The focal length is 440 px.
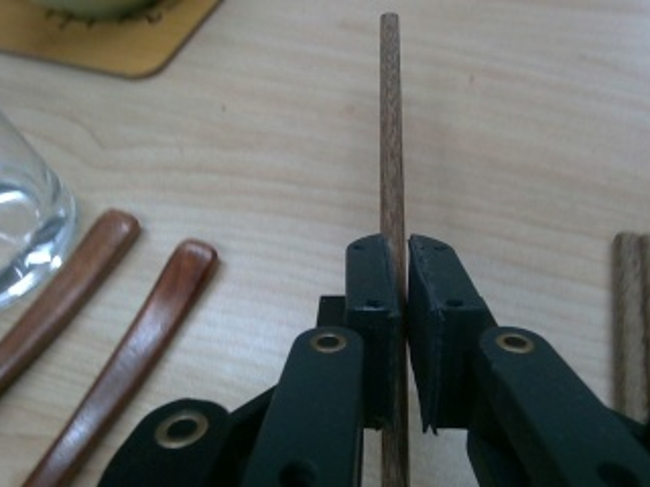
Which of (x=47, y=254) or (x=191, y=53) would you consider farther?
(x=191, y=53)

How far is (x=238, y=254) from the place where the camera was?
0.534 feet

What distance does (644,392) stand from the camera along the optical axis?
11.5 cm

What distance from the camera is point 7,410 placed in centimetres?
14.4

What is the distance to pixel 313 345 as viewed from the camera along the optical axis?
7.2cm

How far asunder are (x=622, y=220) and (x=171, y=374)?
0.163m

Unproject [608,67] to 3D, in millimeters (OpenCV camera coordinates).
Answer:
(128, -79, 188)

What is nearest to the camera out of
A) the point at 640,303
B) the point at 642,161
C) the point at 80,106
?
the point at 640,303

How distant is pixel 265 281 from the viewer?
156 millimetres

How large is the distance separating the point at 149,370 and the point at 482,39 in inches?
7.99

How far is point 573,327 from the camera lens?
133mm

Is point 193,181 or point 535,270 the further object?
point 193,181

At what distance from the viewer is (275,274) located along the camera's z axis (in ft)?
0.514

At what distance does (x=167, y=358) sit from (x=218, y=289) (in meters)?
0.027

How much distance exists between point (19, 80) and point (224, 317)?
7.14 inches

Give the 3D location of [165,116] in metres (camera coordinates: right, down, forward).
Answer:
(-0.072, -0.058, 0.206)

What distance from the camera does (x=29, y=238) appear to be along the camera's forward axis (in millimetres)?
167
